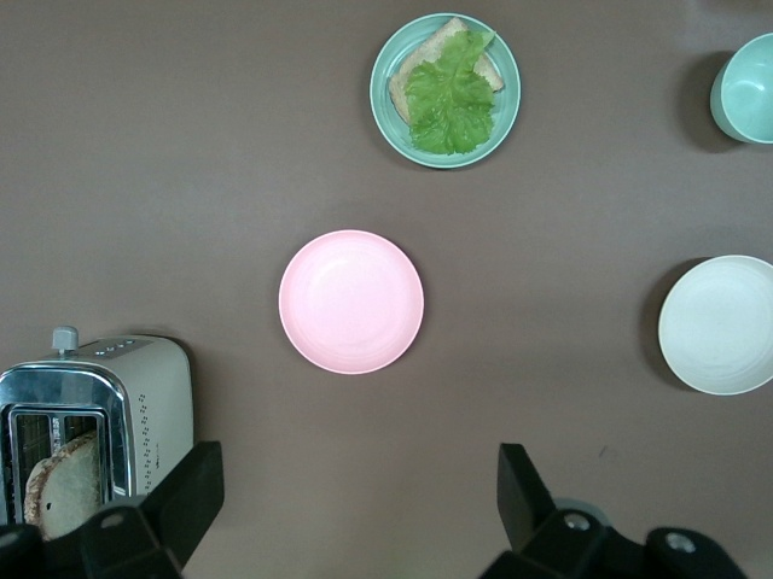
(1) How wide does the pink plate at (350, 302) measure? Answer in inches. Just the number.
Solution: 7.9
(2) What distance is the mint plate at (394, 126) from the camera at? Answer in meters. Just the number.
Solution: 0.629
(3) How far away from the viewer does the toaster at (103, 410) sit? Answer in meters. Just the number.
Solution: 0.482
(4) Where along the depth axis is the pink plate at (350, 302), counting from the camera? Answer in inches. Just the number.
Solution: 25.9
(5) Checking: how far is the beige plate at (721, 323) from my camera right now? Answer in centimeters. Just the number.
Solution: 65.6
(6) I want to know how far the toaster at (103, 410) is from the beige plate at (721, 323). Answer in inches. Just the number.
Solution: 31.1
